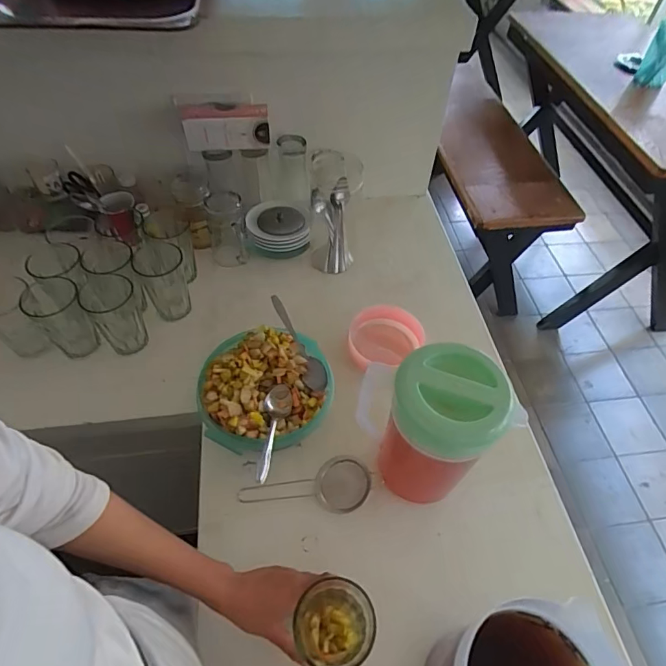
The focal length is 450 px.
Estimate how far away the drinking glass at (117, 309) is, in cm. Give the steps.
Edge pixels: (101, 275), (125, 355)
Real span across the view: about 13.4 cm
Span in the image = sqrt((125 - 101)^2 + (355 - 275)^2) = 84 px
Depth = focal length * real span / span in the image = 450 * 13.4 / 84 = 71.8 cm
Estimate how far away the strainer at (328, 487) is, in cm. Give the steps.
Edge pixels: (241, 502), (363, 462)
Real span across the view: about 17.6 cm
Span in the image = sqrt((363 - 241)^2 + (502 - 462)^2) = 128 px
Depth = focal length * real span / span in the image = 450 * 17.6 / 128 = 61.9 cm
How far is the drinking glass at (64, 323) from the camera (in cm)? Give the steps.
Edge pixels: (20, 278), (93, 352)
Real span across the view: about 16.4 cm
Span in the image = sqrt((93 - 20)^2 + (352 - 278)^2) = 104 px
Depth = focal length * real span / span in the image = 450 * 16.4 / 104 = 71.0 cm
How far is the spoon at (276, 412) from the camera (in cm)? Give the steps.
Edge pixels: (273, 387), (265, 483)
Real span across the view: about 13.0 cm
Span in the image = sqrt((273 - 265)^2 + (483 - 387)^2) = 96 px
Depth = focal length * real span / span in the image = 450 * 13.0 / 96 = 60.9 cm
